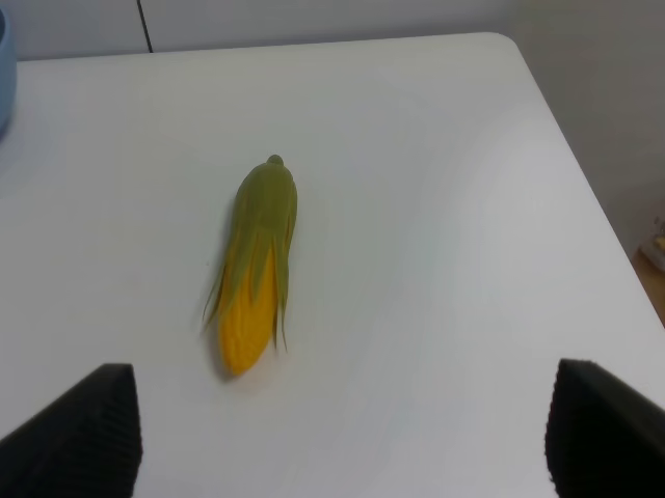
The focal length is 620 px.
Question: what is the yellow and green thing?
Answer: an ear of corn

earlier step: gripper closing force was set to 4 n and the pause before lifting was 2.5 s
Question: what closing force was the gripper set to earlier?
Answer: the gripper closing force was set to 4 n.

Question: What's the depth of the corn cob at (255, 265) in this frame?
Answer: 43.1 centimeters

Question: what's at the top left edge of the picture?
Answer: it's part of a rounded blue object, mostly cut off by the edge.

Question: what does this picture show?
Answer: a toy-looking ear of corn with green husks lies on a white table, with two dark gripper fingers at the bottom corners.

